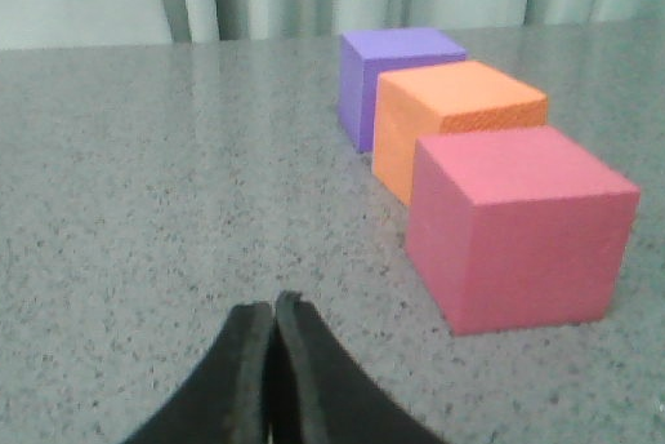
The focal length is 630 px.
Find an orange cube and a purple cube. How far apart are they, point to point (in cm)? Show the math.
Orange cube: pixel (451, 97), depth ≈ 29.7 cm
Purple cube: pixel (370, 52), depth ≈ 36.7 cm
Difference across the image ≈ 4.6 cm
Depth difference = 36.7 − 29.7 = 7.0 cm
Straight-line distance = √(difference across the image² + depth difference²) = √(4.6² + 7.0²) = 8.4 cm
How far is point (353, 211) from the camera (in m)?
0.324
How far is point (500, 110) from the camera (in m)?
0.288
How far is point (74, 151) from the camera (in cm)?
39.4
